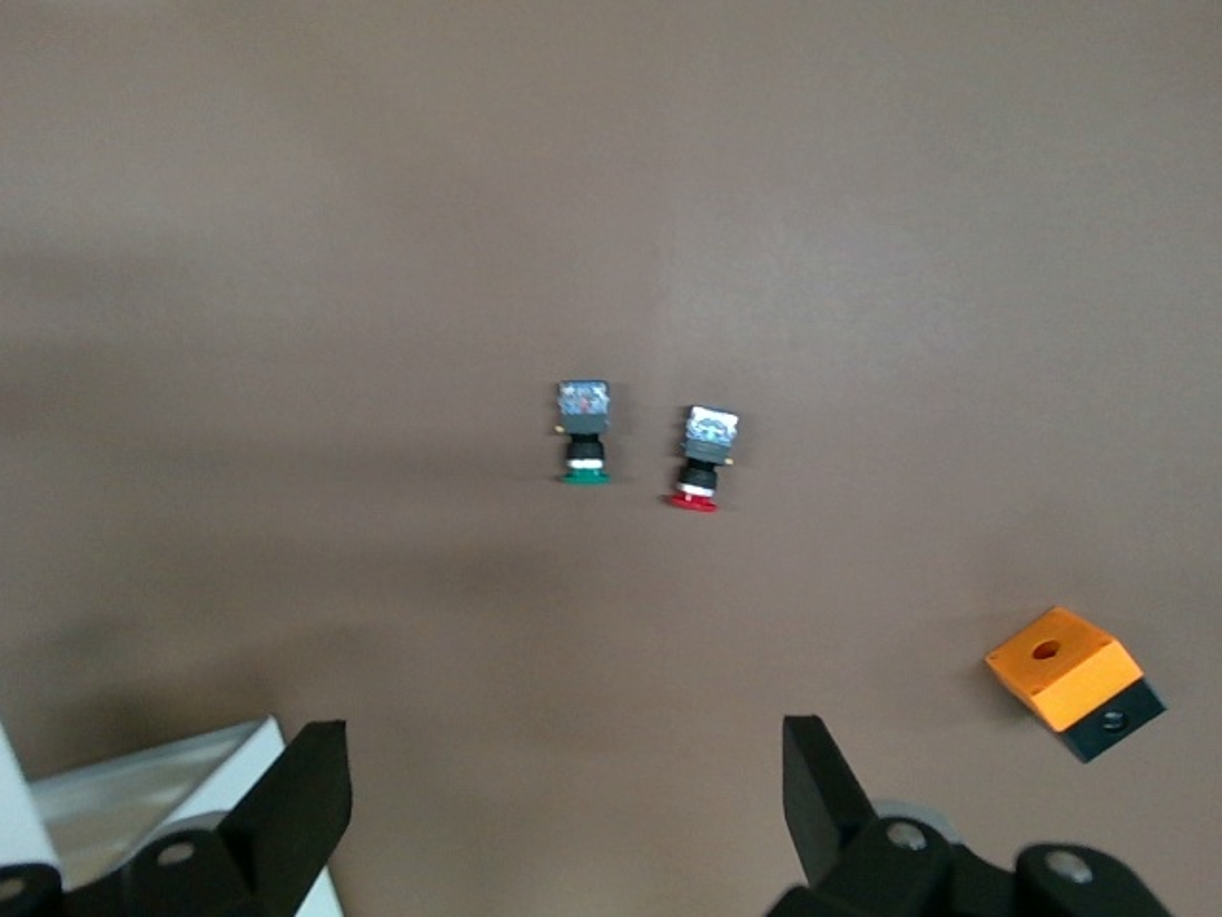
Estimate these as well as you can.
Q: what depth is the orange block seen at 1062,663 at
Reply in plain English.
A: The distance from the camera to the orange block seen at 1062,663 is 20.7 in.
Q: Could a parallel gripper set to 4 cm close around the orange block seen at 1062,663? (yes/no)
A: No
